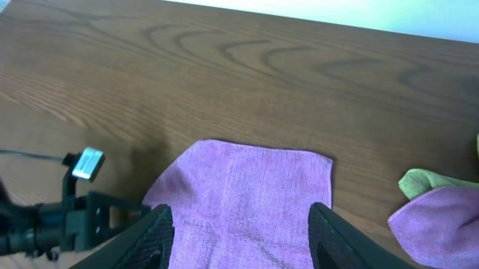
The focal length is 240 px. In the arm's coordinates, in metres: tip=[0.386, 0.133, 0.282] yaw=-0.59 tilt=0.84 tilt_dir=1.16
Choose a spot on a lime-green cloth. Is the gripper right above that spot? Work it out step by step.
Lime-green cloth: pixel (420, 181)
Where the gripper would land: (277, 230)
Gap right in the picture ≈ 0.197 m
Gap up in the picture ≈ 0.061 m
Picture right, in the arm's axes = (cos(yaw), sin(yaw)) = (cos(-0.59), sin(-0.59)) = (0.831, -0.556)
Picture up, in the arm's axes = (-sin(yaw), cos(yaw)) = (0.556, 0.831)
Move = gap right · picture right + gap up · picture up = 0.197 · (0.831, -0.556) + 0.061 · (0.556, 0.831) = (0.198, -0.059) m
Target = tip + move = (0.386, 0.133) + (0.198, -0.059) = (0.584, 0.074) m
Distance to move = √(0.198² + (-0.059)²) = 0.207 m
Lined up (within 0.02 m)? 0.207 ≥ 0.02, so no
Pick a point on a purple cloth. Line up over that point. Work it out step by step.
Purple cloth: pixel (240, 190)
Where the gripper would land: (277, 230)
Gap right in the picture ≈ -0.055 m
Gap up in the picture ≈ 0.058 m
Picture right, in the arm's axes = (cos(yaw), sin(yaw)) = (cos(-0.59), sin(-0.59)) = (0.831, -0.556)
Picture up, in the arm's axes = (-sin(yaw), cos(yaw)) = (0.556, 0.831)
Move = gap right · picture right + gap up · picture up = -0.055 · (0.831, -0.556) + 0.058 · (0.556, 0.831) = (-0.013, 0.079) m
Target = tip + move = (0.386, 0.133) + (-0.013, 0.079) = (0.373, 0.212) m
Distance to move = √((-0.013)² + 0.079²) = 0.080 m
Lined up to begin with (within 0.02 m)? 0.080 ≥ 0.02, so no
